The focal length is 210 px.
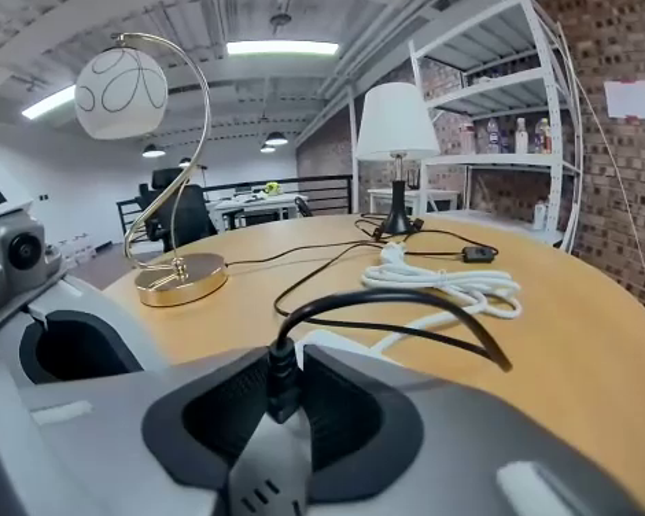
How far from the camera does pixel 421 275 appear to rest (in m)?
0.250

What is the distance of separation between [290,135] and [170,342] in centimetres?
529.4

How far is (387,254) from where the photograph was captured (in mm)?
315

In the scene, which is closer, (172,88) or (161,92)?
(161,92)

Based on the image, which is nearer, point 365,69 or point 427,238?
point 427,238

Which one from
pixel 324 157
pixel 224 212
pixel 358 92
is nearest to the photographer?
pixel 224 212

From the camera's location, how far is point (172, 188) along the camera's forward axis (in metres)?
0.233

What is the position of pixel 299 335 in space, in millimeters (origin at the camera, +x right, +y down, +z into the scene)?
(-20, 73, 187)

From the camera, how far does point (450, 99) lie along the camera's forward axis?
97.0 cm

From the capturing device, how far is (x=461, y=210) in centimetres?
153.3

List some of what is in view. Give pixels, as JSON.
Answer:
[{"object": "plug", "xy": [286, 378]}]

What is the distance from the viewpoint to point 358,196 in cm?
334.1

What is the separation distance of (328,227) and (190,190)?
1.388 m

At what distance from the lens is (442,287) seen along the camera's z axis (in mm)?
235

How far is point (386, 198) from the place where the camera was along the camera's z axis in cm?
194.4

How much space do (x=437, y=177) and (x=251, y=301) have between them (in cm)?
218.7

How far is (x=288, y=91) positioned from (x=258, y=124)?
1.408 meters

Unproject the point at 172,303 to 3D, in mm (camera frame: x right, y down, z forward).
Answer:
(-195, 64, 226)
